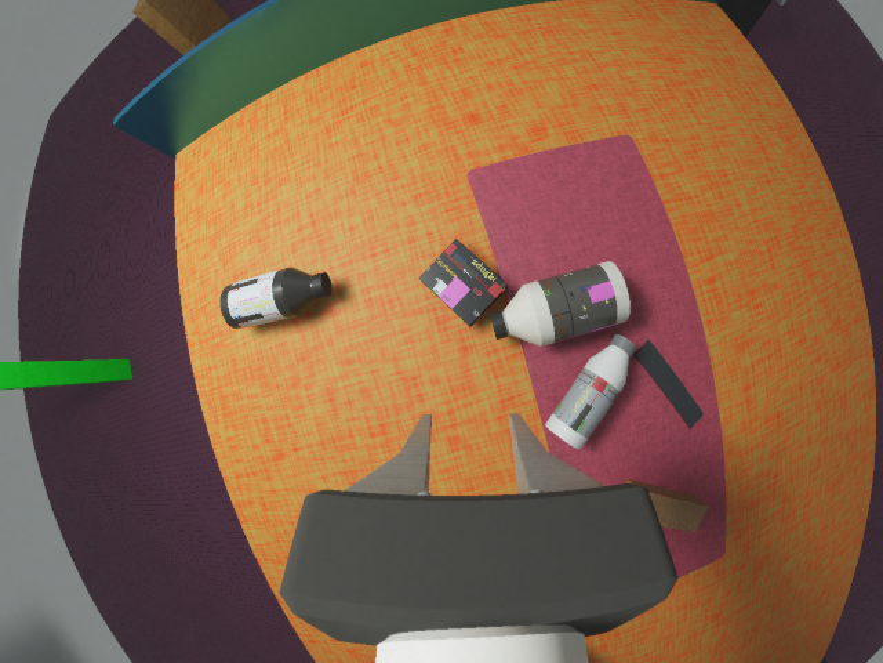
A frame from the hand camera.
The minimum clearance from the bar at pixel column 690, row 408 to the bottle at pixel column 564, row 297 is 0.050 meters.
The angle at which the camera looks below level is 81 degrees.
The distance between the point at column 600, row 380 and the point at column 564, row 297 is 0.097 meters.
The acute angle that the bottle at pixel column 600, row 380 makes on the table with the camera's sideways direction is 56 degrees.
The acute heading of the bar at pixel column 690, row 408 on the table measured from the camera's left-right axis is 48 degrees.
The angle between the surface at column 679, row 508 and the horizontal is 1 degree.
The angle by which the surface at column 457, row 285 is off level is 0 degrees.
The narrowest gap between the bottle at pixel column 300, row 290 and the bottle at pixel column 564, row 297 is 0.193 meters.
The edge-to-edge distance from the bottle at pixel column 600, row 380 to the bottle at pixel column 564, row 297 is 0.011 meters.
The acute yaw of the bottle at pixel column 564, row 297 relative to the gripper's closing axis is 15 degrees.
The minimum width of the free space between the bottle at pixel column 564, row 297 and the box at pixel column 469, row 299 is 0.009 meters.
